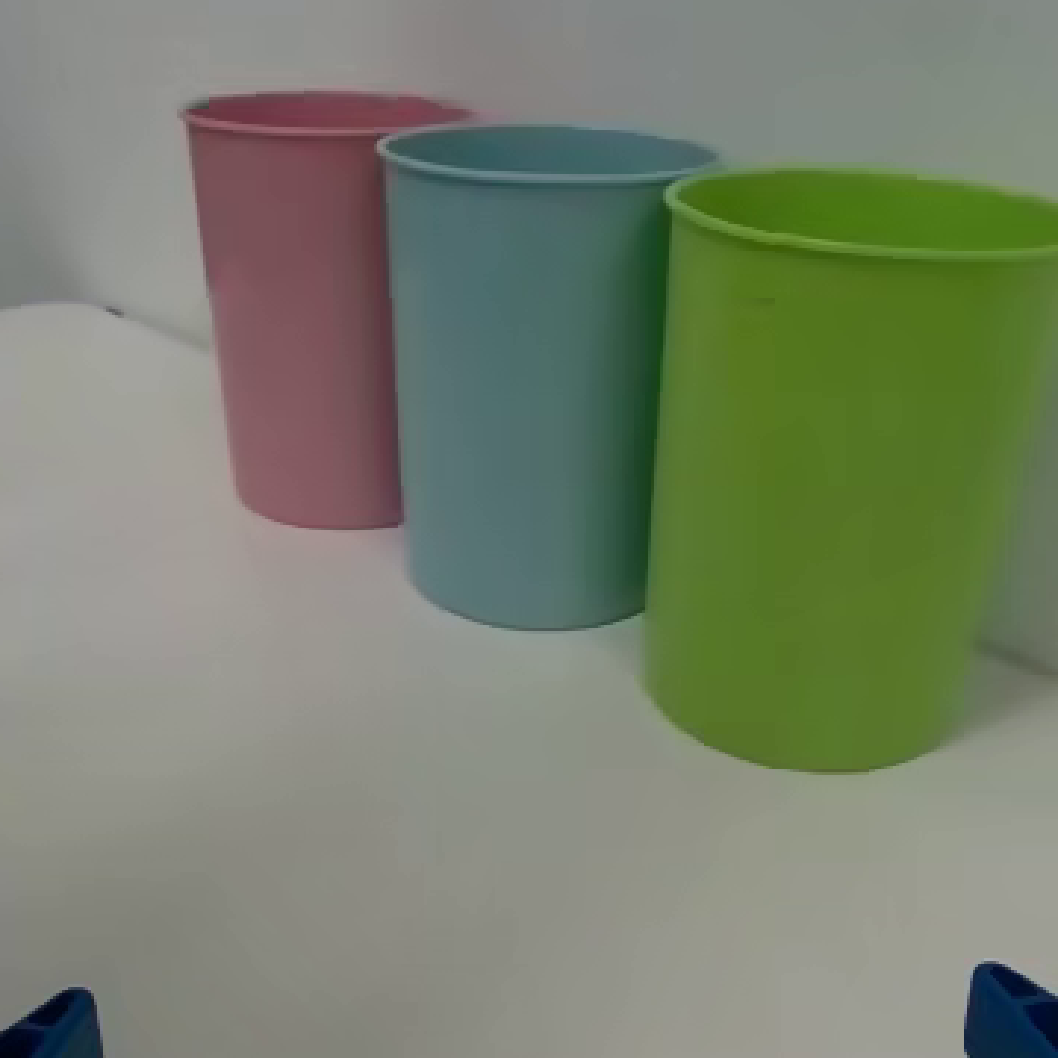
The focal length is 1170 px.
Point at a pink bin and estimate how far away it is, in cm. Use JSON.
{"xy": [307, 319], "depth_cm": 62.2}
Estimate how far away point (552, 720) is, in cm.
53.3
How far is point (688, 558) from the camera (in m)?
0.491
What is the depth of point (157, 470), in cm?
76.0
